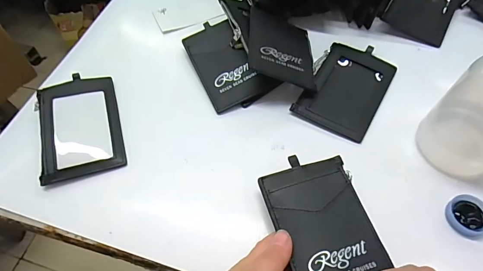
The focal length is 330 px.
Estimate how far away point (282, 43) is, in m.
0.342
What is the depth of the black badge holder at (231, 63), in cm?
35.7
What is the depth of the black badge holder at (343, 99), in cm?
33.6
